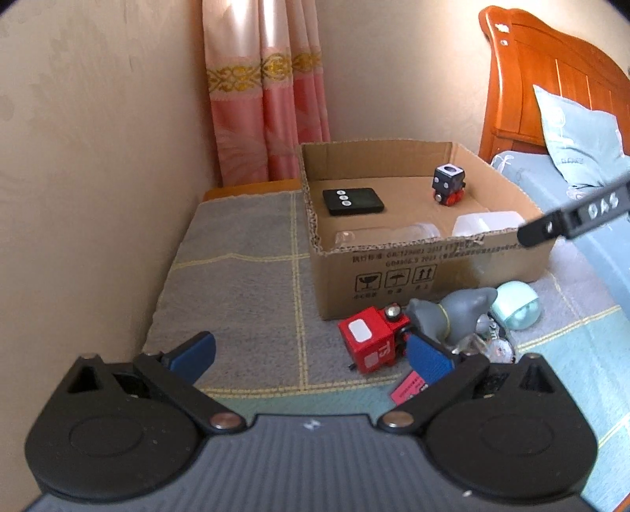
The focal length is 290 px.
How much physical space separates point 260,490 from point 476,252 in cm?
23.3

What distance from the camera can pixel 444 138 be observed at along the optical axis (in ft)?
3.493

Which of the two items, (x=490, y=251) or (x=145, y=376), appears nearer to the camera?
(x=145, y=376)

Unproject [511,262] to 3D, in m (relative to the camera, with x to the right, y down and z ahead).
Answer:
(0.189, -0.002, 0.232)

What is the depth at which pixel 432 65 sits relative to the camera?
2.822ft

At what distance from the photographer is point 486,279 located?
0.792ft

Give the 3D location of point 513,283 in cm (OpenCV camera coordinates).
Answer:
(20.0, 1.8, 24.1)

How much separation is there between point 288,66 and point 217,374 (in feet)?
1.641

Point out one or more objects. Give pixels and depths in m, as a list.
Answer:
- cardboard box (433,268): 0.221 m
- toy truck (372,341): 0.181 m
- ball (517,304): 0.221 m
- mat (244,284): 0.284 m
- toy block (448,184): 0.329 m
- timer (353,201): 0.350 m

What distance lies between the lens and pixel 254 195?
1.371 ft

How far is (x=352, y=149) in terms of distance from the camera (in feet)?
1.296

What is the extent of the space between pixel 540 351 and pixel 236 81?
21.82 inches

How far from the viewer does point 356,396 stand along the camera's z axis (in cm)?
19.9

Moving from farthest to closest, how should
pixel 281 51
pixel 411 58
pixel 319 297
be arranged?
1. pixel 411 58
2. pixel 281 51
3. pixel 319 297

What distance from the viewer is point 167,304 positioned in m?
0.265

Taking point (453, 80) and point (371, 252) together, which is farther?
point (453, 80)

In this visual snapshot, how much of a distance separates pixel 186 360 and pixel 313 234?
0.136 m

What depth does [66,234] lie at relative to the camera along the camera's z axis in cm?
15.8
